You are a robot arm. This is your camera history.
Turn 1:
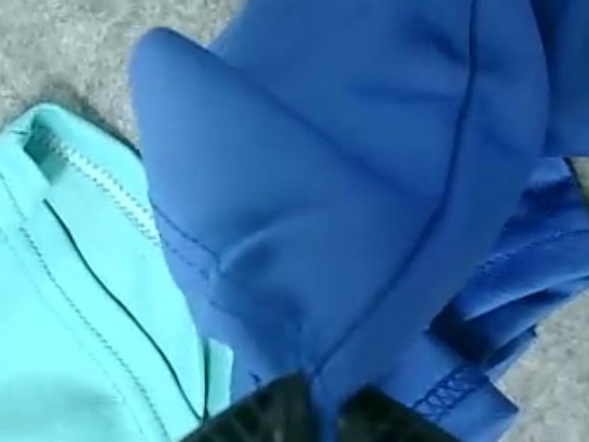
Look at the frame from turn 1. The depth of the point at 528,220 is 19.2 centimeters.
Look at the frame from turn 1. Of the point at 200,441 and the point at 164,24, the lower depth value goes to the point at 200,441.
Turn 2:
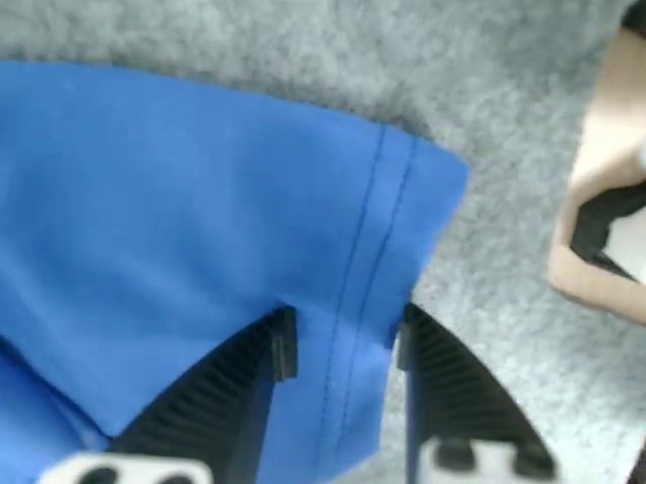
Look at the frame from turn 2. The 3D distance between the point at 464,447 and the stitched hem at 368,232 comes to 6.3 centimeters.
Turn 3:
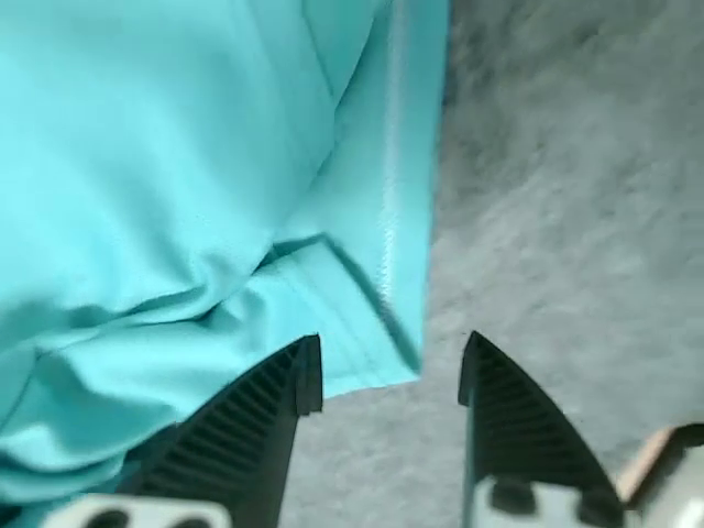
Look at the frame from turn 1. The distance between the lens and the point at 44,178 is 20.9 centimeters.
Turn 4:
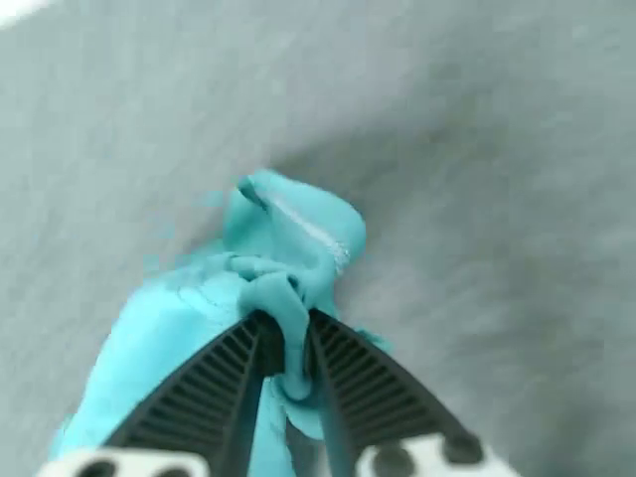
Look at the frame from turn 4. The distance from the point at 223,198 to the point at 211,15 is 10.9 centimeters.
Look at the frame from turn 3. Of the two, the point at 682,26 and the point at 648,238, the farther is the point at 648,238.
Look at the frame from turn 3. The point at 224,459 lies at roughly 8.9 centimeters from the camera.
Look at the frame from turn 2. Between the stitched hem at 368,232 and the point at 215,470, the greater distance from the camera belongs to the stitched hem at 368,232.
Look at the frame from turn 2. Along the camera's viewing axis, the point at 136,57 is 11.5 centimeters out.
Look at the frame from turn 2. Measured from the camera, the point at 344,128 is 11.8 centimeters away.
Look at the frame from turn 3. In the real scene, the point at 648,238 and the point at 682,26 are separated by 6.8 centimeters, point to point.
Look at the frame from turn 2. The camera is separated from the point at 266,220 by 13.1 centimeters.
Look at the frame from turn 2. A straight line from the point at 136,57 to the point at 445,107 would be 7.9 centimeters long.
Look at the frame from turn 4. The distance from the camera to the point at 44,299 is 29.5 centimeters.
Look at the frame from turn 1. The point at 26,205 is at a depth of 21.3 centimeters.
